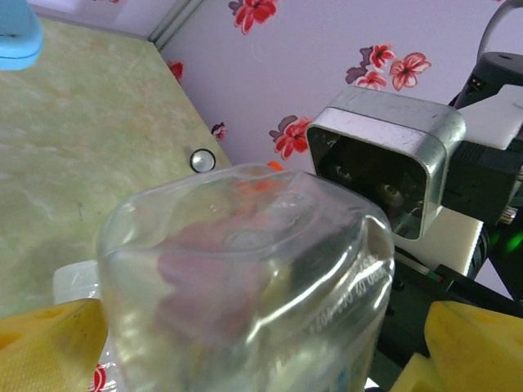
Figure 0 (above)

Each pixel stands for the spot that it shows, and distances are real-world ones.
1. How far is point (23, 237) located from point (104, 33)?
428 millimeters
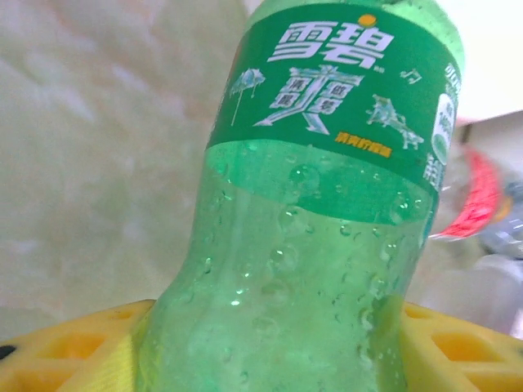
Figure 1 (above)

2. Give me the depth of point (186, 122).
150 millimeters
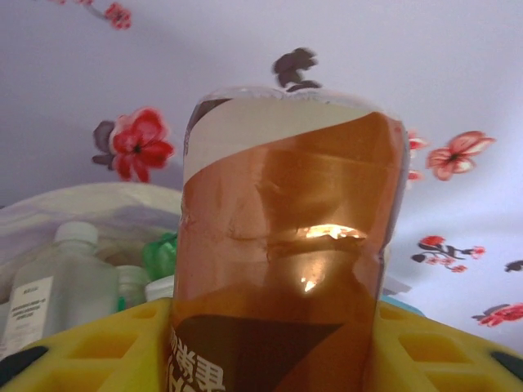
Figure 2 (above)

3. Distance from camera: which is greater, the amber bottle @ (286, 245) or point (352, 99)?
point (352, 99)
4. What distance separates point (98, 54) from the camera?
293 millimeters
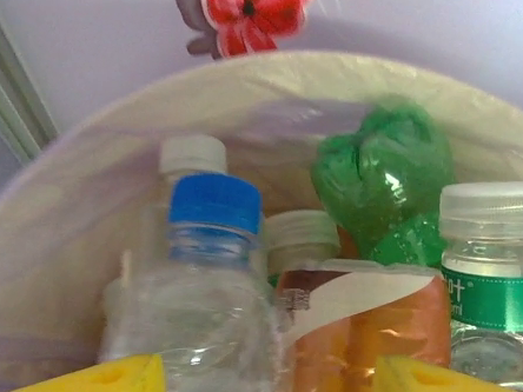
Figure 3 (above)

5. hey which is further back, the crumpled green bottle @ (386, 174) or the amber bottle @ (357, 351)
the crumpled green bottle
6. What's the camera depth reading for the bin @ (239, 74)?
203 millimeters
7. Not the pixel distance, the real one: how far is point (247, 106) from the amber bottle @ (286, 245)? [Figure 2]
31 millimeters
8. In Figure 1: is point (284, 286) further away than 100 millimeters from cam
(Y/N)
N
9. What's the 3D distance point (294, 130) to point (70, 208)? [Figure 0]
459 millimeters
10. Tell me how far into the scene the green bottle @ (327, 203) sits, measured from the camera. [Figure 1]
66 millimeters
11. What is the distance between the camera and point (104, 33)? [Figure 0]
576 millimeters
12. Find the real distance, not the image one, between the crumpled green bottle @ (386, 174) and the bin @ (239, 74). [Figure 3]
77 millimeters
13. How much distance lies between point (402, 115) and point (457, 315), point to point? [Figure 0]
55 millimeters
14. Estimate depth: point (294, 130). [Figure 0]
687 millimeters
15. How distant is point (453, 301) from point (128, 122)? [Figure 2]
617 millimeters
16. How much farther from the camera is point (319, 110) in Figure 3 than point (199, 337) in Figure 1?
159 millimeters
